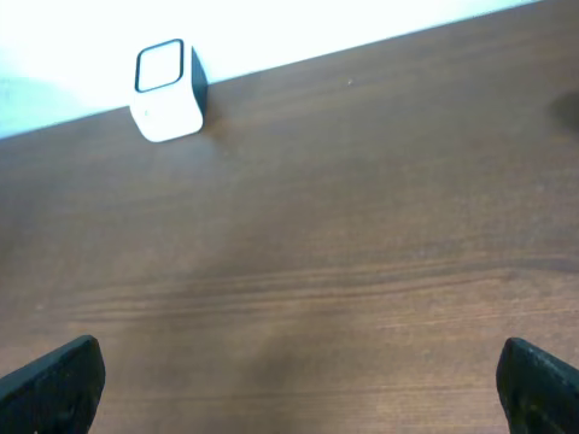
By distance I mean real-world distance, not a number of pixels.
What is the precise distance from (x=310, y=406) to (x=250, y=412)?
4.3 centimetres

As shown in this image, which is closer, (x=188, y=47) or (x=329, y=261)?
(x=329, y=261)

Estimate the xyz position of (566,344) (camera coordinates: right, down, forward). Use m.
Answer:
(0.174, 0.080, 0.241)

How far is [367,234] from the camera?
1.130 ft

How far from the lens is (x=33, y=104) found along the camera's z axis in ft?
2.252

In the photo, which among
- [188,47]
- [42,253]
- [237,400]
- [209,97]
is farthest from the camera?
[209,97]

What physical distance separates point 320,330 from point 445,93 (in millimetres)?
318

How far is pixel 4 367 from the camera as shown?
1.192 ft

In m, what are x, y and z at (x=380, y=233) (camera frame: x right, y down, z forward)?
(0.080, 0.014, 0.341)

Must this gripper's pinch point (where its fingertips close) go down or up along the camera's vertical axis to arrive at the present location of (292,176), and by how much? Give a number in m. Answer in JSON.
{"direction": "up", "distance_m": 0.079}

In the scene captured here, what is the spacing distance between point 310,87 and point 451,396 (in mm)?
429

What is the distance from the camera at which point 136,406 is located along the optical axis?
0.978 ft

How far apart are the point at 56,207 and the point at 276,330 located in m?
0.384

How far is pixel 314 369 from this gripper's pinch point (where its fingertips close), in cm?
19.8

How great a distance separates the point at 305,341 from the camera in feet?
0.965

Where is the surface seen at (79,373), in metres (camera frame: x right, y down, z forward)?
(-0.046, 0.034, 0.087)

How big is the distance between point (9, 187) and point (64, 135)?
0.411 ft

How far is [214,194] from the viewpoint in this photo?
0.445 m

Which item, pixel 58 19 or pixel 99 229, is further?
pixel 58 19

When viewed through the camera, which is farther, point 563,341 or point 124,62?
point 124,62

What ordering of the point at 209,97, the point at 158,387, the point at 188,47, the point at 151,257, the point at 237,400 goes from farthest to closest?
the point at 209,97 → the point at 188,47 → the point at 151,257 → the point at 158,387 → the point at 237,400

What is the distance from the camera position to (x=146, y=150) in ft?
1.830

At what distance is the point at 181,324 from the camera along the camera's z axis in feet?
1.108

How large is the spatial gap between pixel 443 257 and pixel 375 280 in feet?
0.184

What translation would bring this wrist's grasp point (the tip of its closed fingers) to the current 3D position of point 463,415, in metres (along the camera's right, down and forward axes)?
(0.104, 0.085, 0.138)

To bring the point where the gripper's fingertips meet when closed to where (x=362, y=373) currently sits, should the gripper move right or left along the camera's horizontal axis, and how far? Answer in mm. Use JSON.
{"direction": "right", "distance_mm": 49}

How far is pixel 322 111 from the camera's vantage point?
49.5cm
